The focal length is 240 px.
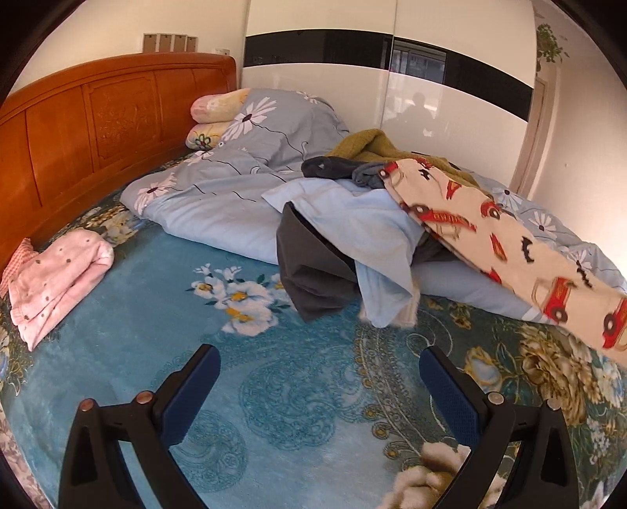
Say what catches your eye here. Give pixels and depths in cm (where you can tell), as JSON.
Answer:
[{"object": "light blue shirt", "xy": [352, 219], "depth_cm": 32.2}, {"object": "wooden headboard", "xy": [98, 125]}, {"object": "folded pink garment", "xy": [58, 274]}, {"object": "car-print garment", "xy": [509, 251]}, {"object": "dark grey garment", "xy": [313, 270], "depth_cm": 30.5}]

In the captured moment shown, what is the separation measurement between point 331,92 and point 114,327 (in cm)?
170.5

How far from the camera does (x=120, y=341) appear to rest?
0.262 meters

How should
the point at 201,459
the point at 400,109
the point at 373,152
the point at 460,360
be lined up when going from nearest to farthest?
the point at 201,459 < the point at 460,360 < the point at 373,152 < the point at 400,109

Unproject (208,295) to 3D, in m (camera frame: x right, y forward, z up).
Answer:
(-0.175, 0.357, -0.033)

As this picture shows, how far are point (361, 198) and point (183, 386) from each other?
338mm

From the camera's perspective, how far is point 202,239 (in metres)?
0.427

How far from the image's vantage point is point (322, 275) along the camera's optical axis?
30.7 cm

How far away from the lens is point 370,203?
1.113ft

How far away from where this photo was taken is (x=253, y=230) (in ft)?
1.341

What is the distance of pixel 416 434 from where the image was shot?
8.27 inches

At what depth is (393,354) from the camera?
0.973 feet

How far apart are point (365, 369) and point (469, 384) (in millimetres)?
220

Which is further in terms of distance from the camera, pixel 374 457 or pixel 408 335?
pixel 408 335

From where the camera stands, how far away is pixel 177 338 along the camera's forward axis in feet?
0.944

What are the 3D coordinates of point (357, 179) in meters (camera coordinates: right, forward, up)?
(0.069, 0.392, 0.166)

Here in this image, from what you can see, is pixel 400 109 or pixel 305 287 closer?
pixel 305 287

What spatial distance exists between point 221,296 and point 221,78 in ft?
4.692
